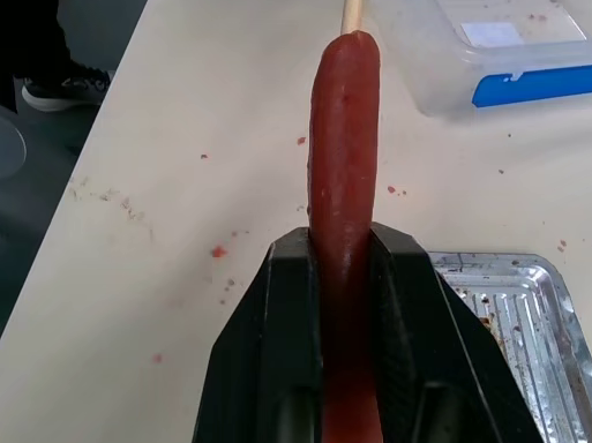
Say the depth of the surface at (569, 421). Measure in cm. No need to be exact. Answer: 22cm
Say whether the surface at (395, 74) is located less than 10cm from the camera that shot this. Answer: no
Estimate how far from the lens the surface at (414, 212) is. Measure in cm. No need to be exact. Answer: 26cm
Camera-to-reddish-brown sausage located at (342, 203) range, in cm? No need to be exact. Answer: 9cm
